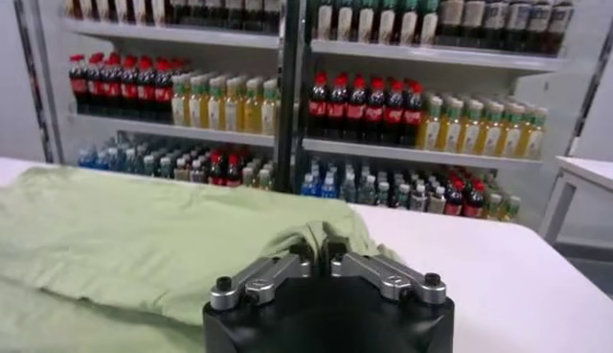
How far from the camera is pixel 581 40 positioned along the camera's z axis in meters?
1.043

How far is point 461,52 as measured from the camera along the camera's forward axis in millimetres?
1086

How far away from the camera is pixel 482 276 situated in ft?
1.213

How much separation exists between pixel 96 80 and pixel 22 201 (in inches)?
40.77

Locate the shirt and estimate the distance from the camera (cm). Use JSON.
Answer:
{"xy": [145, 245], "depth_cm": 37.2}

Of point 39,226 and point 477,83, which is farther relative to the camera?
point 477,83

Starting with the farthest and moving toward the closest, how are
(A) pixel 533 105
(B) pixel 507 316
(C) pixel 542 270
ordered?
(A) pixel 533 105 > (C) pixel 542 270 > (B) pixel 507 316

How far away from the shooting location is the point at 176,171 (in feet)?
4.357

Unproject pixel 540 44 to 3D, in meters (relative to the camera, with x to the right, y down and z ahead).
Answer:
(0.808, -0.475, 1.103)

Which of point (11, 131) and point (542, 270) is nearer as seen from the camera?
point (542, 270)

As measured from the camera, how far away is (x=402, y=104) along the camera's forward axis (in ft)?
3.880

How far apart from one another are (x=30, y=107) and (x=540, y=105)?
9.272 feet

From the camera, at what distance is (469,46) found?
113.5 cm

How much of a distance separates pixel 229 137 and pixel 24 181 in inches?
30.68

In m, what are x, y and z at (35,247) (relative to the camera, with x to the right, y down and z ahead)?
(-0.305, 0.075, 0.350)

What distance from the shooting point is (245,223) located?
0.436m

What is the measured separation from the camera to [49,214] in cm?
42.2

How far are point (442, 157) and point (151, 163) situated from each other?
3.864 feet
